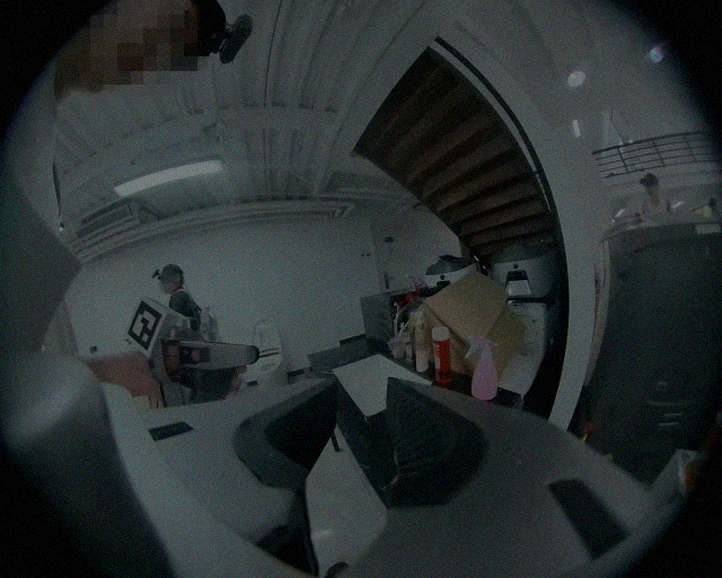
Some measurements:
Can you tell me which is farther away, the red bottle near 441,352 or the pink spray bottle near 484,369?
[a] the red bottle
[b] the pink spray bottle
a
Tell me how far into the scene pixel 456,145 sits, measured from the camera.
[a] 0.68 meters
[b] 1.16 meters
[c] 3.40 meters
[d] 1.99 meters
b
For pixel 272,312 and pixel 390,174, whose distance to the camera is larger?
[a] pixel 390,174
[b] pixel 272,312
b
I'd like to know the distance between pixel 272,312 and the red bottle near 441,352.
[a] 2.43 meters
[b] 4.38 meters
a
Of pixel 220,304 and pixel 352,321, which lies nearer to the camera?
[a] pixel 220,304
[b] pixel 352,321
a
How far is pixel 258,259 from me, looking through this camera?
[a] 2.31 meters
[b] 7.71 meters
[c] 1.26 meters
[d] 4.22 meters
a
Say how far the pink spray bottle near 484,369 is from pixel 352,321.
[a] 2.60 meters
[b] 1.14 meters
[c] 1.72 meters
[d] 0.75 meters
a
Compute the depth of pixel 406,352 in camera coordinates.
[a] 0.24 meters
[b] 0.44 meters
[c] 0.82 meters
c
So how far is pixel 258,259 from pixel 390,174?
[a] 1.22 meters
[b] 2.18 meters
b
